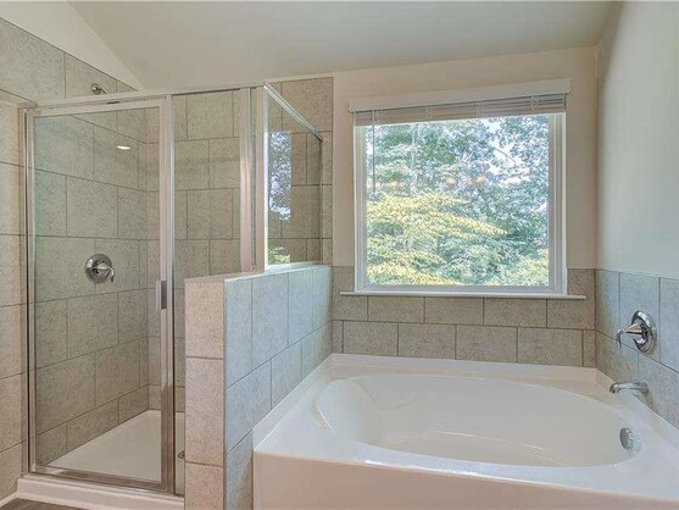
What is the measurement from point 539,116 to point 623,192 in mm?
662

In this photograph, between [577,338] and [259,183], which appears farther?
[577,338]

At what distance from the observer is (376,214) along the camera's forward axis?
2.49 meters

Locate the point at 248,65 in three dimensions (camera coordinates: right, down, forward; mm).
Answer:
(-546, -1128, 2457)

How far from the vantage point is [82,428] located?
7.05ft

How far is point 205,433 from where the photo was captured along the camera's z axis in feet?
4.28

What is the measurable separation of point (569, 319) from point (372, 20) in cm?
186

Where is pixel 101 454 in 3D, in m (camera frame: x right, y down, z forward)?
(-1.22, 1.02, 2.10)

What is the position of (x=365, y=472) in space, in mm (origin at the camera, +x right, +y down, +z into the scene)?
(82, 707, 1349)

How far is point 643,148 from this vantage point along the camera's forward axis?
66.0 inches

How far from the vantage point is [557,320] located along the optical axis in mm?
2234

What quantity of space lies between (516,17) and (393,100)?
70 cm

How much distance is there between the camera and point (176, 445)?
1.77m

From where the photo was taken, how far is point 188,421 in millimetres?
1328

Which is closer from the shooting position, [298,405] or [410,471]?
[410,471]

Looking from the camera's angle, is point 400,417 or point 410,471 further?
point 400,417

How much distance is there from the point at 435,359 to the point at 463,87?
1535mm

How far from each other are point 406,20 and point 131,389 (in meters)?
2.52

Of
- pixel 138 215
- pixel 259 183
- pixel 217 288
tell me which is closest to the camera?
pixel 217 288

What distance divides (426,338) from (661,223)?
124cm

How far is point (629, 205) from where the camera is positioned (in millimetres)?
1789

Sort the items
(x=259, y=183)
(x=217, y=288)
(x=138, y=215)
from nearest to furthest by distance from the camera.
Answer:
(x=217, y=288), (x=259, y=183), (x=138, y=215)

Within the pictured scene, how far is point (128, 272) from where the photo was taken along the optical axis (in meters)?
2.25
